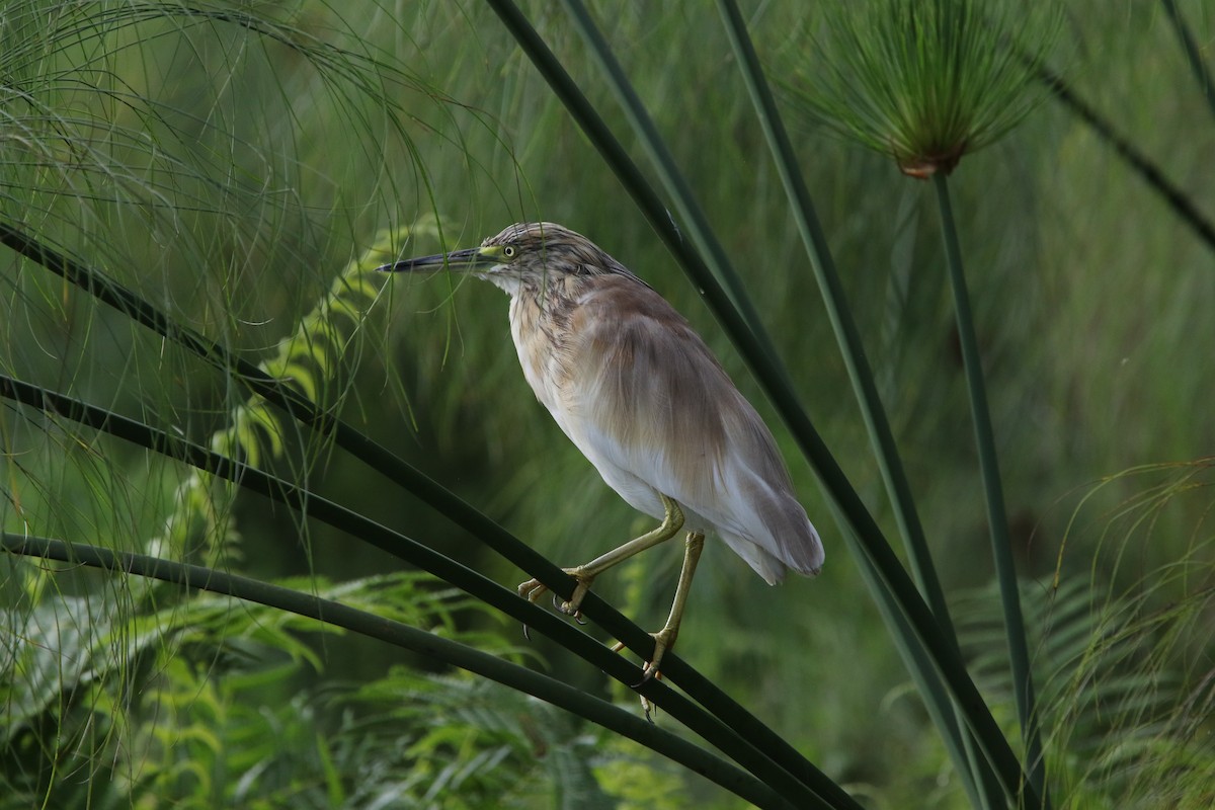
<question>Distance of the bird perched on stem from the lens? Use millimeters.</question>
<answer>1098 mm</answer>
